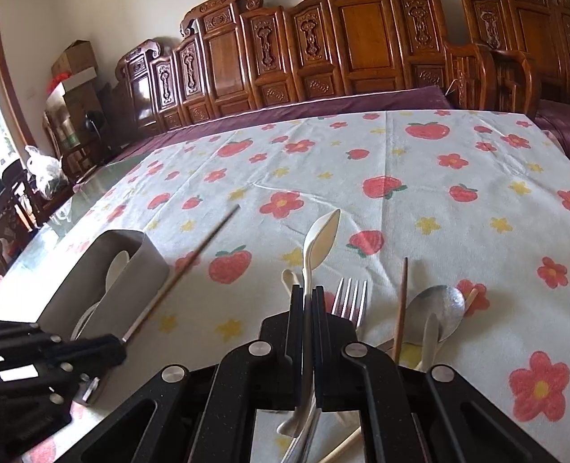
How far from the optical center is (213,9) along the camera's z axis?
41.38 inches

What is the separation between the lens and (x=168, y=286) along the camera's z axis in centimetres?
29.0

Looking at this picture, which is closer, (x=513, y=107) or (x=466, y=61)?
(x=513, y=107)

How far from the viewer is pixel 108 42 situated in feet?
4.49

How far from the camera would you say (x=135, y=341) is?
240mm

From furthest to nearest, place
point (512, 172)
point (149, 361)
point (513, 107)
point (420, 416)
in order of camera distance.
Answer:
point (513, 107) > point (512, 172) > point (149, 361) > point (420, 416)

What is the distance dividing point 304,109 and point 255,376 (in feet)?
3.57

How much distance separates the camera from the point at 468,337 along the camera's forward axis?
0.511 feet

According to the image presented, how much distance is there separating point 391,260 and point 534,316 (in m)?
0.14

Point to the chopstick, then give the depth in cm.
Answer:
(183, 269), 30.5 cm

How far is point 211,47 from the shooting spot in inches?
46.82

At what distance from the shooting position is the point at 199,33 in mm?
1163

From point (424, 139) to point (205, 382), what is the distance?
1.440ft

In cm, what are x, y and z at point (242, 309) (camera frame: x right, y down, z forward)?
(-3.9, 7.0, 24.0)

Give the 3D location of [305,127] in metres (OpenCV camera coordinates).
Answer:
(0.039, -0.213, 0.541)

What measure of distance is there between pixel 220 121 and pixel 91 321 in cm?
122.5

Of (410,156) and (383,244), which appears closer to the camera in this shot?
(383,244)

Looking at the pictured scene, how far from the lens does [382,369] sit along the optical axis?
69 mm
